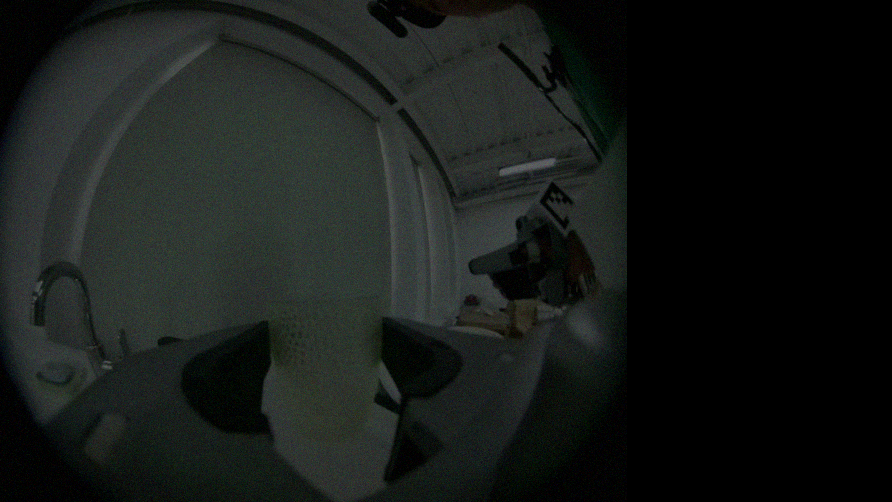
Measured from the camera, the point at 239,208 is 0.470 m away.
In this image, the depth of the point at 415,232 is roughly 1.000 m.
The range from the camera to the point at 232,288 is 0.432 m.
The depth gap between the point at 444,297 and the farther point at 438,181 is 0.631 m.
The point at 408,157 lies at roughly 1.198 m from the camera.
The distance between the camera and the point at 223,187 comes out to 0.442 m.
